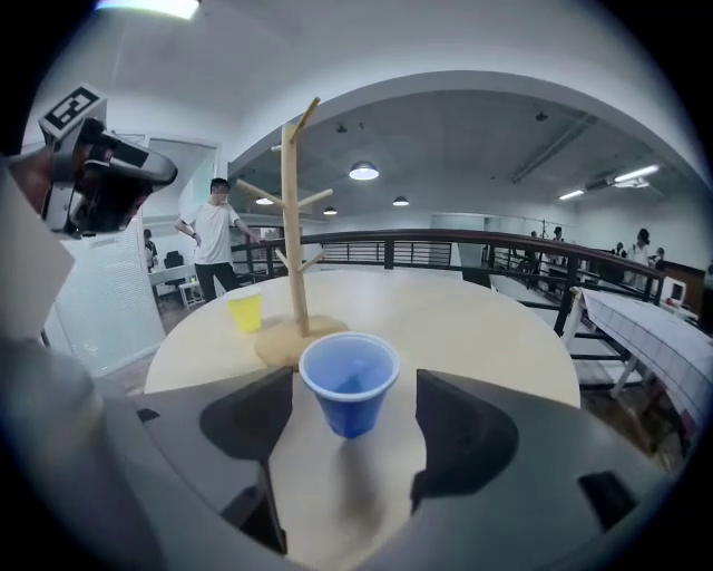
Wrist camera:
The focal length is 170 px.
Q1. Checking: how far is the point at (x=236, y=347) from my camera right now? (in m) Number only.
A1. 0.25

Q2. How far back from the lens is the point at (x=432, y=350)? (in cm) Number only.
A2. 24

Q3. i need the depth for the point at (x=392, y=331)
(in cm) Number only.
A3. 31

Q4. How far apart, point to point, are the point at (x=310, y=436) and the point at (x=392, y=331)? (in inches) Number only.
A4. 9

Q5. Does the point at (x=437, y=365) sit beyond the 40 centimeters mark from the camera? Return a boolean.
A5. False

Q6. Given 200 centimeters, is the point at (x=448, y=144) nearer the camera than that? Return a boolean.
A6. False

